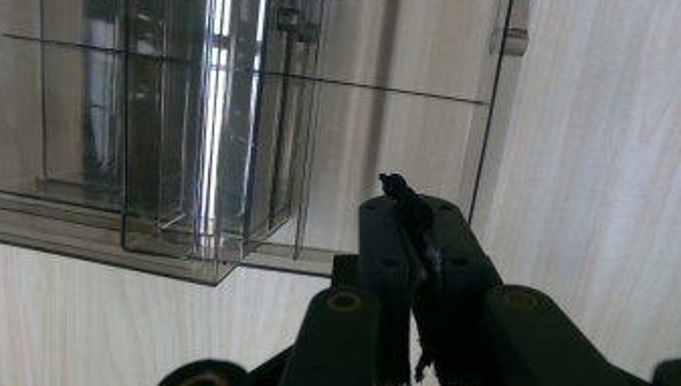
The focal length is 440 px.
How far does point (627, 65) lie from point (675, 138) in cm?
5.0

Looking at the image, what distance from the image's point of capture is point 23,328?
0.325m

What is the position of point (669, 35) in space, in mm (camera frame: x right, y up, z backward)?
(173, 83, -219)

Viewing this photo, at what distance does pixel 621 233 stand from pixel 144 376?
13.00 inches

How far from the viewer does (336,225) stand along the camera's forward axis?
0.888 ft

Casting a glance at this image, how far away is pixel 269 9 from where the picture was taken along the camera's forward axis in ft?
0.798

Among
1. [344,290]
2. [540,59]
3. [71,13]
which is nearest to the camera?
[344,290]

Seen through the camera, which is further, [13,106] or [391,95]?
[13,106]

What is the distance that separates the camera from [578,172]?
9.49 inches

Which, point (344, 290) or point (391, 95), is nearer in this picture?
point (344, 290)

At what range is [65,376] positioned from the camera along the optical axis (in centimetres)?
32.9

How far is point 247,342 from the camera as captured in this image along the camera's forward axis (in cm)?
29.8

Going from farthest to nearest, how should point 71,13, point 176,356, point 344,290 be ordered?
point 176,356, point 71,13, point 344,290

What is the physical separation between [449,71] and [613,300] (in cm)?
16.9

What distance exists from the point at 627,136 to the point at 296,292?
21.7 cm

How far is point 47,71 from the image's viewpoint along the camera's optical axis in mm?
275

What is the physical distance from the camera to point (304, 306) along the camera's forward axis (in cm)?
28.6

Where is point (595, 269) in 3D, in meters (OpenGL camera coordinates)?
(0.153, -0.046, -0.251)

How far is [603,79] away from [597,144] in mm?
35

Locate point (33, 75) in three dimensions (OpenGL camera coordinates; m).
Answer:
(-0.185, 0.071, -0.277)

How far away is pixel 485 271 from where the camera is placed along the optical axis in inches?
3.05

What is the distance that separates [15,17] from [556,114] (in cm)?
31.8
